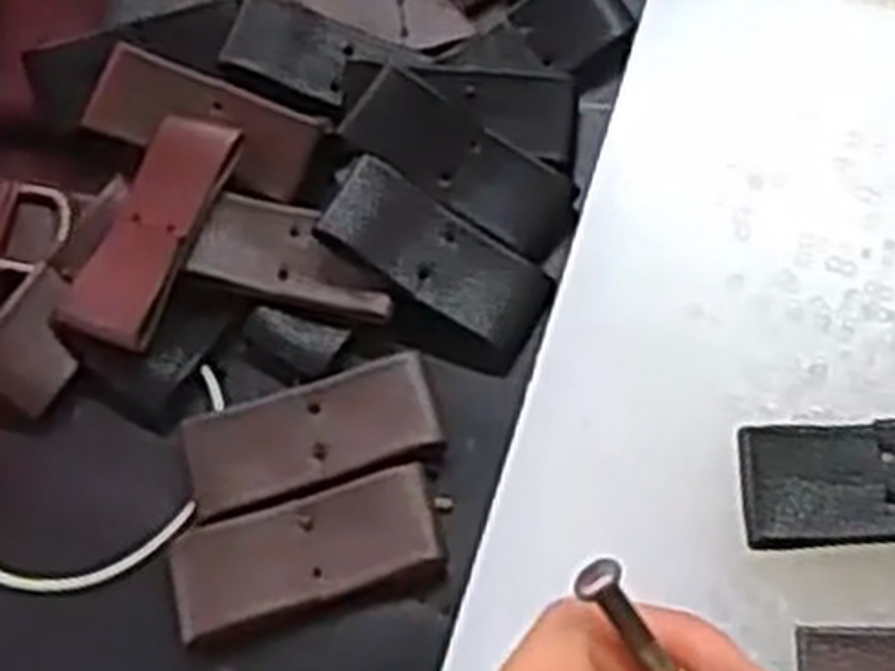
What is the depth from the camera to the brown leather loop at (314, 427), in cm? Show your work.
Edge pixels: (186, 475), (433, 400)
True span parallel to the image plane ≈ 6.4 cm
Span in the image = √((433 - 186)² + (475 - 400)²) = 258 px
Focal length ≈ 1420 px
Distance = focal length × true span / span in the image = 1420 × 6.4 / 258 = 35.2 cm
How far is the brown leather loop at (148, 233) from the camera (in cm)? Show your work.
Edge pixels: (204, 120), (93, 341)
True span parallel to the image plane ≈ 6.5 cm
Span in the image = √((204 - 93)² + (341 - 120)²) = 247 px
Distance = focal length × true span / span in the image = 1420 × 6.5 / 247 = 37.4 cm
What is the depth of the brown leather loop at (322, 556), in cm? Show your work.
Edge pixels: (172, 594), (436, 518)
True span parallel to the image plane ≈ 6.6 cm
Span in the image = √((436 - 172)² + (594 - 518)²) = 275 px
Distance = focal length × true span / span in the image = 1420 × 6.6 / 275 = 34.1 cm
